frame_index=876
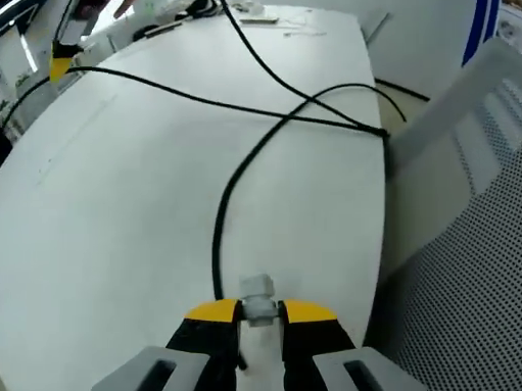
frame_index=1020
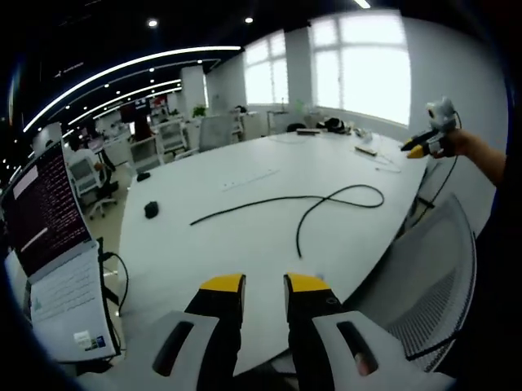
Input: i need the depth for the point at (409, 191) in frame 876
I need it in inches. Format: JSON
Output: {"answer_in": 7.9}
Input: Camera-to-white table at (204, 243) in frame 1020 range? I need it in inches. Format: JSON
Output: {"answer_in": 17.5}
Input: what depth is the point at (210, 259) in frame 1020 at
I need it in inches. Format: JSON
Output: {"answer_in": 15.8}
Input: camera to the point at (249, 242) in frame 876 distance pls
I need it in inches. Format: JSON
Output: {"answer_in": 7.6}
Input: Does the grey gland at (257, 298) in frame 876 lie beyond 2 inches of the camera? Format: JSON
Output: {"answer": true}
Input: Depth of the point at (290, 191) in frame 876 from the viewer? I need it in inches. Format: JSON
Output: {"answer_in": 8.7}
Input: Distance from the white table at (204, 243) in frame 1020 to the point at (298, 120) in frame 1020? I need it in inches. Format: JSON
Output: {"answer_in": 66.5}
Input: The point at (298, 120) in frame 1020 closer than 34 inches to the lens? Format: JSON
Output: {"answer": false}
